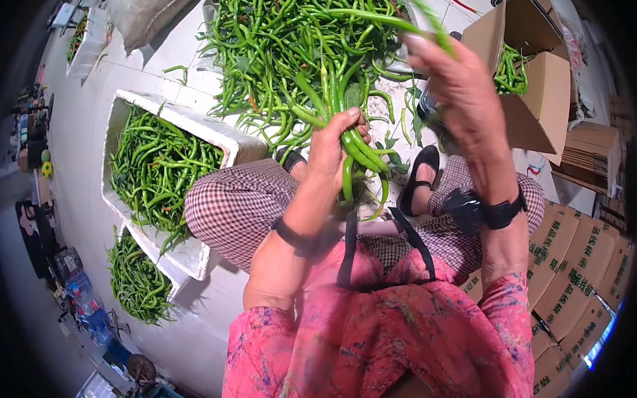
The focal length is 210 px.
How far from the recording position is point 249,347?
204 millimetres

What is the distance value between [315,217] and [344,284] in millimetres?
136

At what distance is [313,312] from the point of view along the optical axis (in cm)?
26.3

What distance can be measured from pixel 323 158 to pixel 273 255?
0.155 metres

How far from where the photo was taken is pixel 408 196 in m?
0.620

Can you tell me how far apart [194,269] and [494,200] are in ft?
2.383

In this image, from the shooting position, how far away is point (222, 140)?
0.422 meters

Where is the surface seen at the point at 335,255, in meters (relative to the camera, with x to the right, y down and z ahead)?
(0.033, 0.110, 0.399)

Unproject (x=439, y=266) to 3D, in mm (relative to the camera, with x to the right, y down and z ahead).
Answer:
(240, 136, 356)

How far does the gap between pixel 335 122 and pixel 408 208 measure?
1.523ft

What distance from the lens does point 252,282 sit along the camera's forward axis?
0.304 metres

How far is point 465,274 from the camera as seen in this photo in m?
0.352

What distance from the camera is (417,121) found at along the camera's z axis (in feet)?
1.930

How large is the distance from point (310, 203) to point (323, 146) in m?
0.079

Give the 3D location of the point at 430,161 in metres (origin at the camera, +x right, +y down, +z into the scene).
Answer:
(0.360, -0.118, 0.605)

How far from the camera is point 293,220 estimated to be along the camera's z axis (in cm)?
29.4

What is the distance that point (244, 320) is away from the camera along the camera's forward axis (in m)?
0.249
